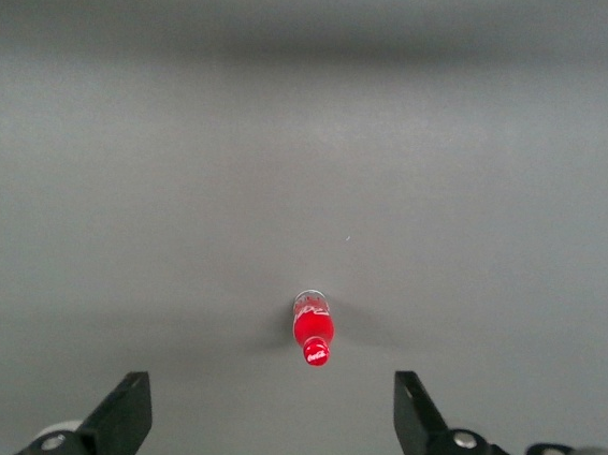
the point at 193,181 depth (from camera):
24 inches
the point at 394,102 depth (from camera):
24 inches
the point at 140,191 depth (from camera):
24 inches
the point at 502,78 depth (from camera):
24 inches
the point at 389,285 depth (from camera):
25 inches
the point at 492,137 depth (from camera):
24 inches
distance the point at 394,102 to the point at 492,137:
6 inches
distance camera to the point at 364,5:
23 inches
